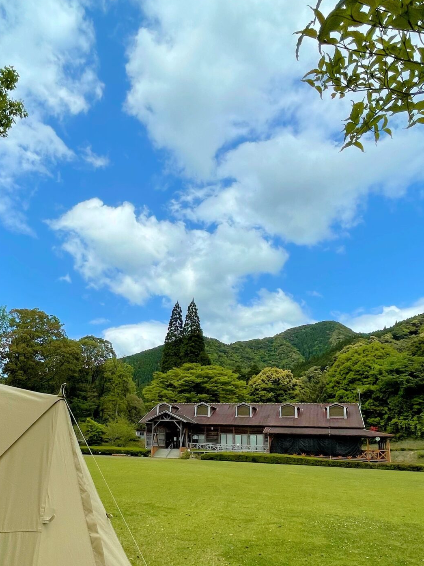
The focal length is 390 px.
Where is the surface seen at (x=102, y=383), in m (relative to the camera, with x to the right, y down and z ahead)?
(-10.94, 10.31, 36.37)

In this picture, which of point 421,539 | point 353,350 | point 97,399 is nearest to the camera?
point 421,539

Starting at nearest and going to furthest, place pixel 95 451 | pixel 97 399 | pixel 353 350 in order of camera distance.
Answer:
pixel 95 451 → pixel 97 399 → pixel 353 350

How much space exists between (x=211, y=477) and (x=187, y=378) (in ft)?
87.0

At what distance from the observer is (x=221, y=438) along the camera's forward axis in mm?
32184

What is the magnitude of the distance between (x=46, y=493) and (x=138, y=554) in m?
4.65

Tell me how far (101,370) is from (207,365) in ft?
42.6

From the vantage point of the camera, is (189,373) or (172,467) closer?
(172,467)

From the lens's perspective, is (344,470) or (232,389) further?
(232,389)

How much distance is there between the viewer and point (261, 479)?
14.4 m

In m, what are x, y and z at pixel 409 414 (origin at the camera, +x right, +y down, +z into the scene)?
(16.17, 11.66, 34.46)

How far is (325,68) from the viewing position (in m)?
1.97

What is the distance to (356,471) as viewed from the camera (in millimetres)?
20340

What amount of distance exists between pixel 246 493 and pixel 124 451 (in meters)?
18.8

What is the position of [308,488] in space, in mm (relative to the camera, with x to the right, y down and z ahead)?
(3122, 6911, 12523)

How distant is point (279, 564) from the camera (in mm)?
5398

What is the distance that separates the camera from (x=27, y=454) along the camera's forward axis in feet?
6.66

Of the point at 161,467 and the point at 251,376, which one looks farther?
the point at 251,376

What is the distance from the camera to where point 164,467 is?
1703cm

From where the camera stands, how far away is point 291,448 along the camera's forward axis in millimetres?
30132

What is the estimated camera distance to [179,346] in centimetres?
4651

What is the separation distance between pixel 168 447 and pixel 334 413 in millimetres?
13981

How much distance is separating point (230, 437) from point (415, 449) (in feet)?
44.5
